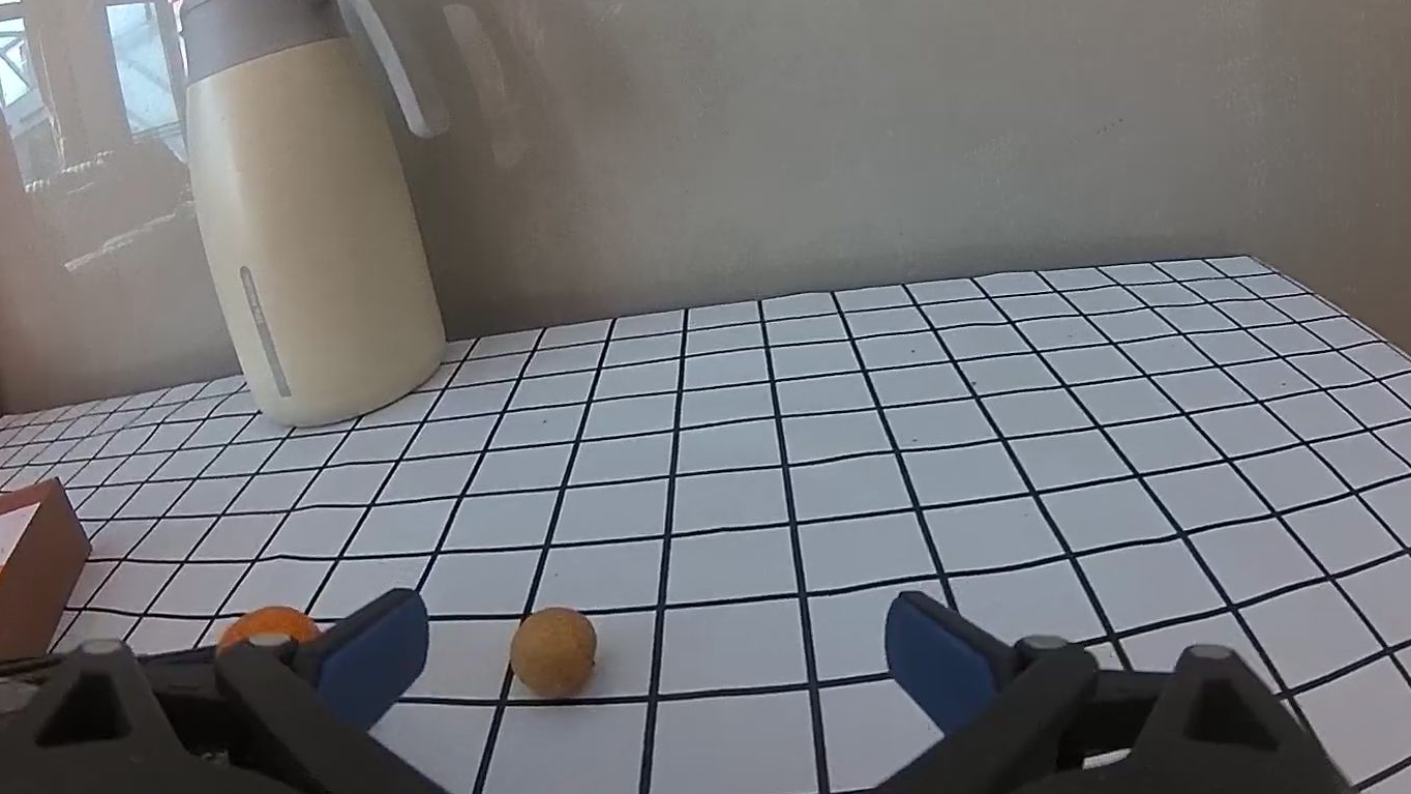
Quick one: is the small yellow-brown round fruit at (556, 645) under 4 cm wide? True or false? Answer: True
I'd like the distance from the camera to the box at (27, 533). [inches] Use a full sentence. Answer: The range from the camera to the box at (27, 533) is 10.7 in.
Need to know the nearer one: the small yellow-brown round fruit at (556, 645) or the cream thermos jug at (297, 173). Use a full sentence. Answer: In the depth comparison of the small yellow-brown round fruit at (556, 645) and the cream thermos jug at (297, 173), the closer one is the small yellow-brown round fruit.
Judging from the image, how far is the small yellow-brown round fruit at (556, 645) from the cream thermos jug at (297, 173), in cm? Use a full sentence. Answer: The distance from the small yellow-brown round fruit at (556, 645) to the cream thermos jug at (297, 173) is 30.1 cm.
